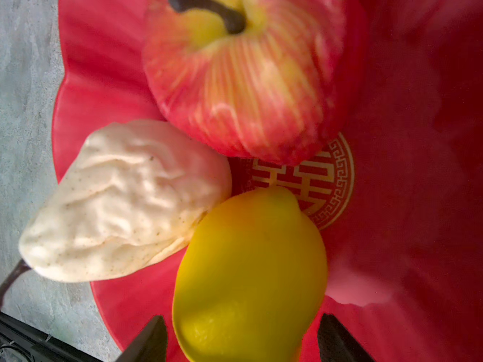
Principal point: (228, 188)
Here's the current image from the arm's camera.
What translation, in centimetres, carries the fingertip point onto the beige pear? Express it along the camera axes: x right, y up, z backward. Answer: -4.3, 4.5, 0.2
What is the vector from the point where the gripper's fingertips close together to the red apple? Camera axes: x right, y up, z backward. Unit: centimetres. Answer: 0.1, 7.6, 3.9
